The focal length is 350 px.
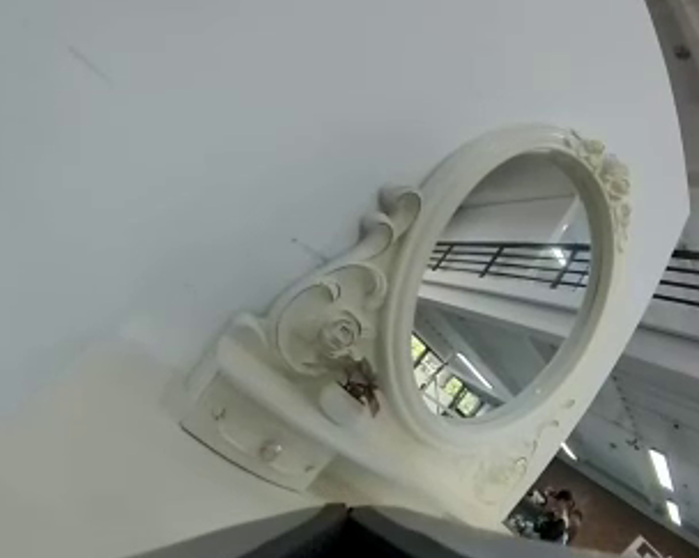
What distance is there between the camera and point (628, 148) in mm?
745

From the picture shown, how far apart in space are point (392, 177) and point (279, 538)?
520 millimetres

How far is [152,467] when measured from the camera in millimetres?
236

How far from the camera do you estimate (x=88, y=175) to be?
1.278 ft

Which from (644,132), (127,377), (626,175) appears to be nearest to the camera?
(127,377)

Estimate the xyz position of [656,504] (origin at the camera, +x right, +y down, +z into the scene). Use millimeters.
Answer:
(4982, 3377, 3699)

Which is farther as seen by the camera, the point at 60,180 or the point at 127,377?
the point at 60,180

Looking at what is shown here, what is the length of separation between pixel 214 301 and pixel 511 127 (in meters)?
0.57

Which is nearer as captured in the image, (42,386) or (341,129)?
(42,386)

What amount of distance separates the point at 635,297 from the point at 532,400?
1.587 ft

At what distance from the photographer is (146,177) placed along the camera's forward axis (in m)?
0.42

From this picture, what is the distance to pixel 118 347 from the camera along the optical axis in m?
0.38

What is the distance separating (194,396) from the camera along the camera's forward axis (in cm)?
34.6

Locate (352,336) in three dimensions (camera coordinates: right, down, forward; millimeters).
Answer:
(5, 79, 476)

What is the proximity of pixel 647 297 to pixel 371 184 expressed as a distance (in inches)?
35.99

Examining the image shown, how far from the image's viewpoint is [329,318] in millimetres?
472

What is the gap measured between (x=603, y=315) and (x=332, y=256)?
0.63 metres

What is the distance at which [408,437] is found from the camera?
54.2 cm

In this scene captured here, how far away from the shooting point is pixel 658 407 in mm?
2848

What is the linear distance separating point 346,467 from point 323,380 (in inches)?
7.04

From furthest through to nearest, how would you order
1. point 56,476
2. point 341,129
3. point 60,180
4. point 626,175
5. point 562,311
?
point 562,311 > point 626,175 > point 341,129 > point 60,180 > point 56,476

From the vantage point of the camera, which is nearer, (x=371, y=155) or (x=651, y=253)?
(x=371, y=155)

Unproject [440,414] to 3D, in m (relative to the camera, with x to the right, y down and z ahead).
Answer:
(0.165, 0.241, 0.578)
